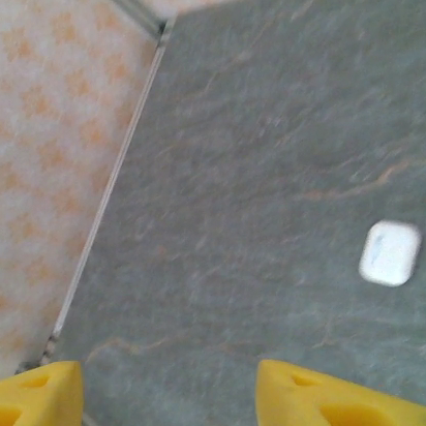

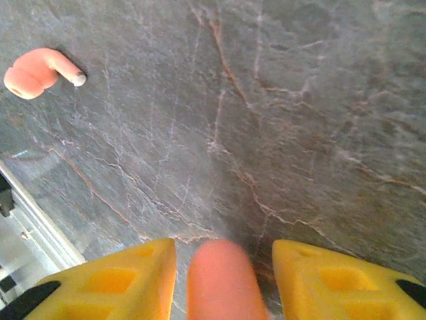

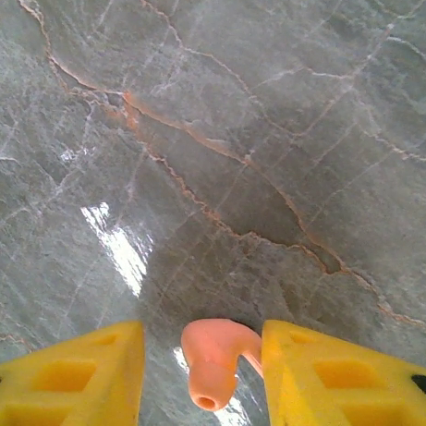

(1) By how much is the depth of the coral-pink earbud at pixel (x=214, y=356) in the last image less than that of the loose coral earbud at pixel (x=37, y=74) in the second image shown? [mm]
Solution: 21
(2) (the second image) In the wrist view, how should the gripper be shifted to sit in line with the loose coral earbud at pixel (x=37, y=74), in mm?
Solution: 77 to the left / 49 up
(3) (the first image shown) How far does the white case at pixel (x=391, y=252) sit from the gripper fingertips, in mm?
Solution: 353
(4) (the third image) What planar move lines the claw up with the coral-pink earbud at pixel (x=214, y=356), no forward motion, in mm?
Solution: 3 to the right / 4 down
